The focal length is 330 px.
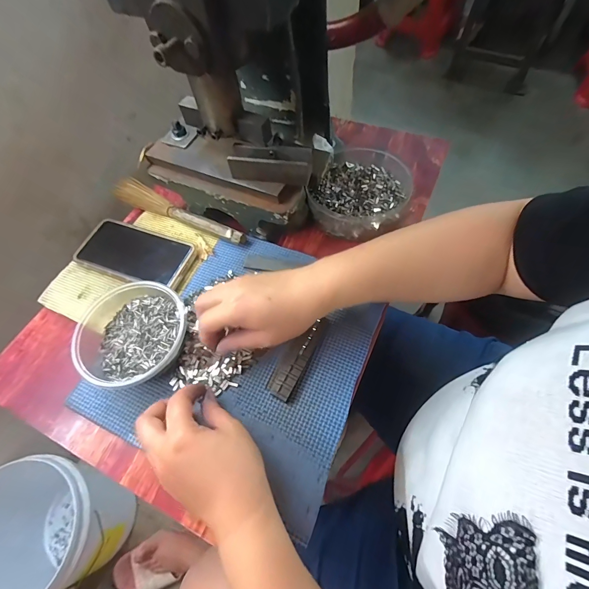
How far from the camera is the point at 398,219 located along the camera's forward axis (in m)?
0.423

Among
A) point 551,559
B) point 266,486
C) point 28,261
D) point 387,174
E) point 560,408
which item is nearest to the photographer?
point 551,559

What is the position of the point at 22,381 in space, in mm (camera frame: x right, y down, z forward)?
(-314, 101, 378)

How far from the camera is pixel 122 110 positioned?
1.759 ft

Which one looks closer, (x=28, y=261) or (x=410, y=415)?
(x=410, y=415)

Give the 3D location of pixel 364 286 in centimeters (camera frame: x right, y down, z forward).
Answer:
(6.5, -0.8, 30.4)

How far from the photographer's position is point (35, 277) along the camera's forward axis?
0.584 metres

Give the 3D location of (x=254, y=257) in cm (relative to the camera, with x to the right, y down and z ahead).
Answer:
(-5.2, -4.7, 42.2)

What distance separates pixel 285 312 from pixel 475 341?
354 millimetres

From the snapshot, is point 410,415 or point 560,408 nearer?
point 560,408

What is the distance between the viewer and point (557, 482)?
18.6 cm

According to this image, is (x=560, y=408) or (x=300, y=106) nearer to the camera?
(x=560, y=408)

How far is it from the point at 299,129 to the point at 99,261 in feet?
1.032

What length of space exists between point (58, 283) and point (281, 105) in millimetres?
372

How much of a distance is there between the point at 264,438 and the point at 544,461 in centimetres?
22.0

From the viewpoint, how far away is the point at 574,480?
18.1 cm

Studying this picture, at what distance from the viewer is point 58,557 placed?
2.695ft

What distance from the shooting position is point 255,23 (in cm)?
26.0

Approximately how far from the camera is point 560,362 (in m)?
0.206

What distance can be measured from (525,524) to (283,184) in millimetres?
346

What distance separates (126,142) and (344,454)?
3.224ft

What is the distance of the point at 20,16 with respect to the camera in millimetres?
419

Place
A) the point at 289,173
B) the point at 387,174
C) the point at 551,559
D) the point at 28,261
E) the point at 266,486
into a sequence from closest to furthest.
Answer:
1. the point at 551,559
2. the point at 266,486
3. the point at 289,173
4. the point at 387,174
5. the point at 28,261
